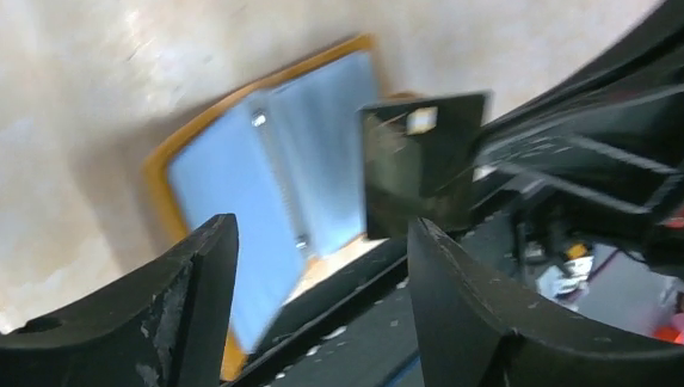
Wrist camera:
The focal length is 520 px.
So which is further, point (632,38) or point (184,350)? Point (632,38), I'd say.
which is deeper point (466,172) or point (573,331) Point (466,172) is more distant.
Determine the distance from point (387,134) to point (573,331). About 5.8 inches.
